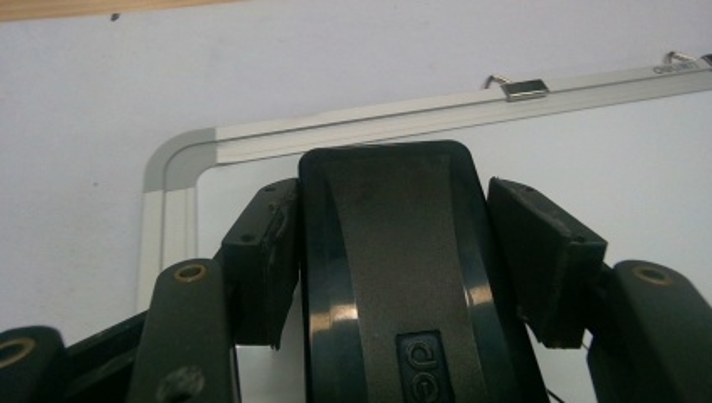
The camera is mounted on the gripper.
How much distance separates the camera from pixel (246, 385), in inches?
4.0 in from the camera.

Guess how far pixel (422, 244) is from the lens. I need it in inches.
3.2 in, roughly.

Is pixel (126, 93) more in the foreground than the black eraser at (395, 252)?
no

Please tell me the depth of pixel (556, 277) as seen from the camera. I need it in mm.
I'd say 69 mm.

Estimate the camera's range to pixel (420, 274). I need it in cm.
Depth: 7.7 cm.

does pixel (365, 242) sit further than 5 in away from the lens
no

